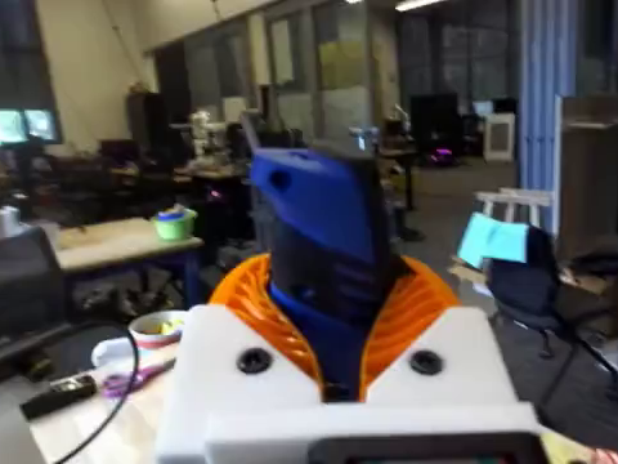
> What is the Euclidean distance between the surface at (571, 191) and the surface at (88, 201)? [feet]
12.1
> The surface at (236, 92) — depth? [feet]
17.6
> The surface at (411, 41) vs the surface at (571, 191), which is nearer the lens?
surface at (571, 191)
> Is the surface at (88, 201) further back in the scene than the surface at (457, 154)?
no
> Tell me how far into the scene the surface at (443, 161) sits, measured from the camera. [feet]
15.7
> From the surface at (236, 92), how far is the surface at (582, 145)? [feet]
11.9
> 4.7 feet — is the surface at (582, 145) closer than that to the camera?
no
> Let me check the distance from the surface at (411, 41) to the surface at (457, 154). [feet]
4.1
